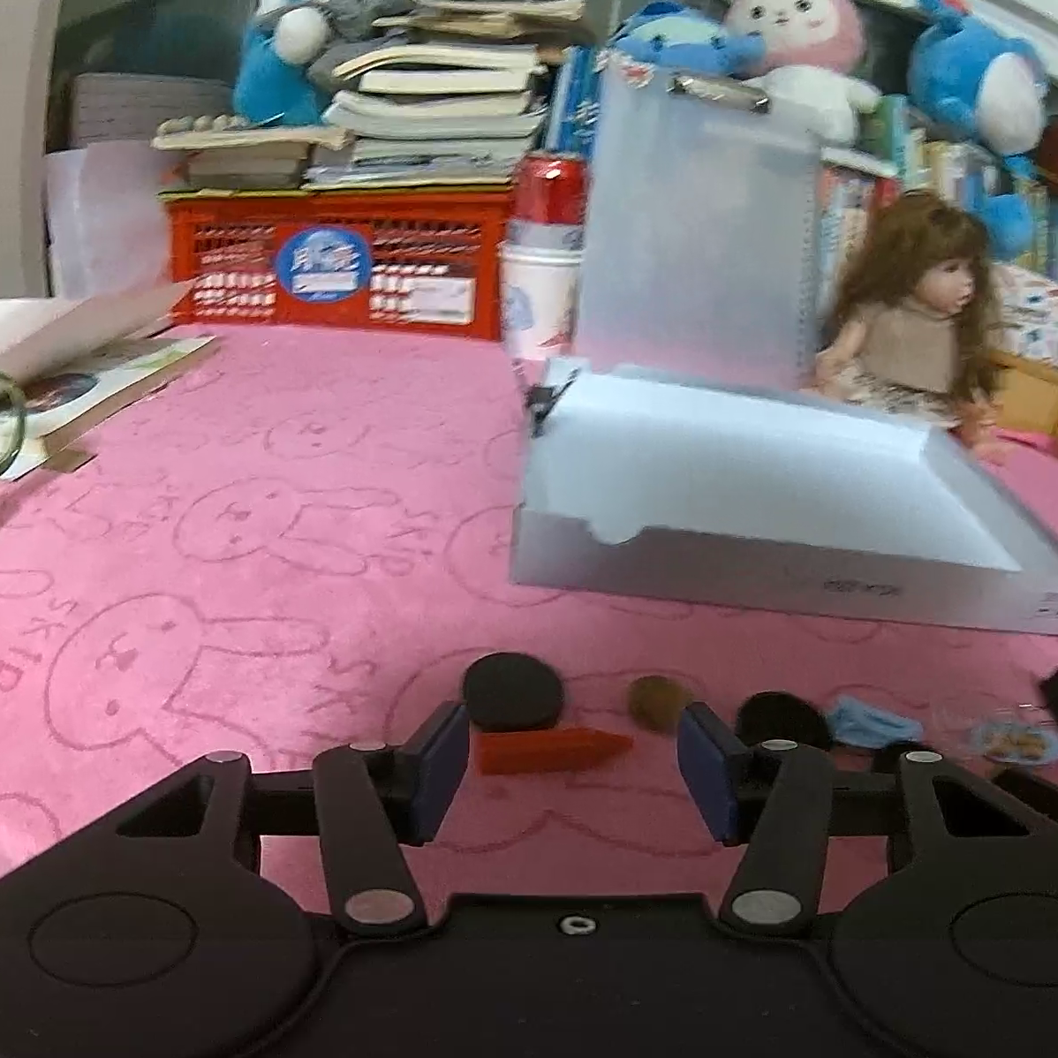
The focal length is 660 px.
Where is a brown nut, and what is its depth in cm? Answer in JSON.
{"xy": [657, 703], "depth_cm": 20.4}
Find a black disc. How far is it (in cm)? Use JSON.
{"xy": [513, 691], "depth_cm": 20.5}
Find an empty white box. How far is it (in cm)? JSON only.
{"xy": [759, 469], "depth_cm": 39.4}
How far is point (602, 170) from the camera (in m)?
0.510
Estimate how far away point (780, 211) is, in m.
0.536
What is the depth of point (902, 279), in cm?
49.7
